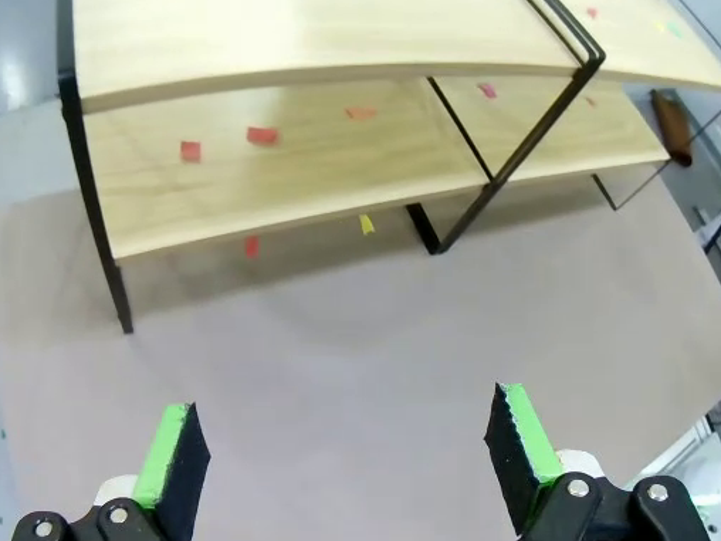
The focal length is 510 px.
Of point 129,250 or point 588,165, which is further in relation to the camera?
point 588,165

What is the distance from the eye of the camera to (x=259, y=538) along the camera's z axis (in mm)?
466

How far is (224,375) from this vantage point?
0.53 meters

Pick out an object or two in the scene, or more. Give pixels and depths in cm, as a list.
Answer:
- beige tabletop (345, 355): 58.7 cm
- shelves (287, 29): 30.6 cm

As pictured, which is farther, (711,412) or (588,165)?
(711,412)

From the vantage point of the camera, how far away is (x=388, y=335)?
0.61 meters

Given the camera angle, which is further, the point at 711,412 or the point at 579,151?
the point at 711,412

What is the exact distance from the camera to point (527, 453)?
108 mm

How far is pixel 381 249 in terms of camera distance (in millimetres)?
667

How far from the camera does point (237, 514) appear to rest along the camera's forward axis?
471 millimetres

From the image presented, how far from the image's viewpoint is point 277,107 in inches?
20.23

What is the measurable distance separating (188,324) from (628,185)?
83.5 cm

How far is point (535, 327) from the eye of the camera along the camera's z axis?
687mm

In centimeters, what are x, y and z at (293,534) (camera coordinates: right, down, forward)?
(-6.8, 27.0, 47.8)

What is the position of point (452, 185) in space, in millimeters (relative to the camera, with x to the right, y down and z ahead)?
(97, -90, 534)

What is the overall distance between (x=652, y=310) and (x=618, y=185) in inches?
10.15

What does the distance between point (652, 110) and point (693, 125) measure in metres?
0.38

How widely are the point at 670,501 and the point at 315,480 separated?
1.563ft
